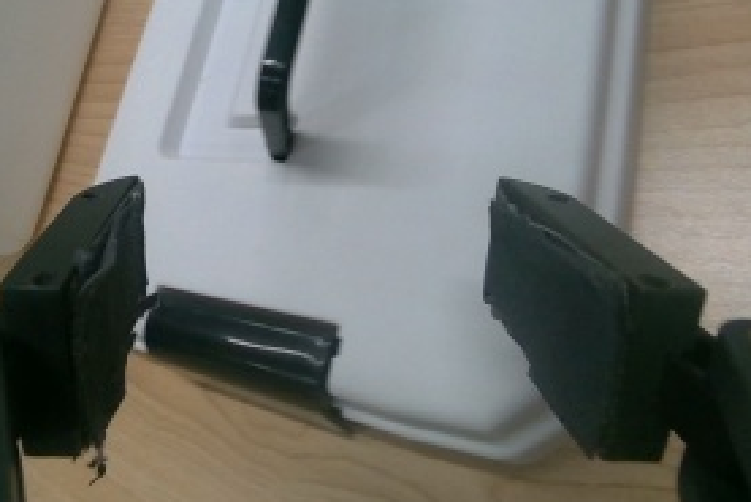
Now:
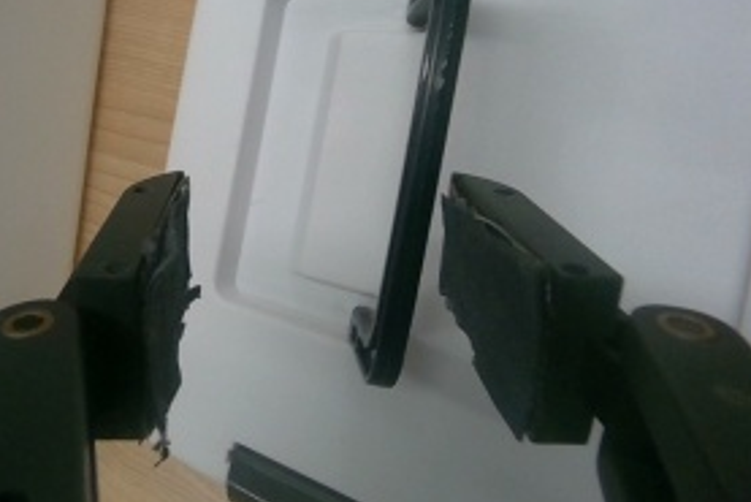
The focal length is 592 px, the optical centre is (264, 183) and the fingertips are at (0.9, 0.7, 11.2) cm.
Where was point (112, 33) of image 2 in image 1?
[110, 8]
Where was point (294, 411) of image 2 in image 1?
[239, 250]
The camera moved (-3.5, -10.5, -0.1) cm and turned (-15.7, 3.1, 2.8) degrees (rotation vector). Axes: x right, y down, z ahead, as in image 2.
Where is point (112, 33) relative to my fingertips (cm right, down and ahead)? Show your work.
Match in image 1: (110, 8)
Lens distortion: small
With the camera's turn undone = (110, 8) rotated by (15.7, -3.1, -2.8) degrees = (38, -184)
Disparity in y = -184 - 33 = -217 px
Pixels from centre = -184 - 183 = -367 px
Depth = (focal length × move down - pixels from centre × move ahead) / disparity = (592 × (-10.5) - (-367) × (-0.1)) / (-217) = (-6216 - 36.7) / (-217) = -6252.7 / (-217) = 28.8 cm
Right of the camera = (x - centre x) × depth / focal length = (112 - 264) × 28.8 / 592 = -7.4 cm
Down from the camera = (y - centre y) × depth / focal length = (33 - 183) × 28.8 / 592 = -7.3 cm
From the fingertips = (right, down, depth) - fingertips = (-7.4, -7.3, 28.8) - (0.9, 0.7, 11.2) = (-8.3, -8.0, 17.6) cm
Between the fingers? no
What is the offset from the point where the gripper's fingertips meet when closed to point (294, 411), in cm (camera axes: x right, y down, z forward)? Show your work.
Match in image 1: (239, 250)
Lens distortion: small
With the camera's turn undone = (239, 250) rotated by (15.7, -3.1, -2.8) degrees = (206, 89)
Disparity in y = 89 - 411 = -322 px
Pixels from centre = 89 - 183 = -94 px
Depth = (focal length × move down - pixels from centre × move ahead) / disparity = (592 × (-10.5) - (-94) × (-0.1)) / (-322) = (-6216 - 9.4) / (-322) = -6225.4 / (-322) = 19.3 cm
Right of the camera = (x - centre x) × depth / focal length = (294 - 264) × 19.3 / 592 = 1.0 cm
Down from the camera = (y - centre y) × depth / focal length = (411 - 183) × 19.3 / 592 = 7.4 cm
From the fingertips = (right, down, depth) - fingertips = (1.0, 7.4, 19.3) - (0.9, 0.7, 11.2) = (0.1, 6.7, 8.1) cm
Between the fingers? no
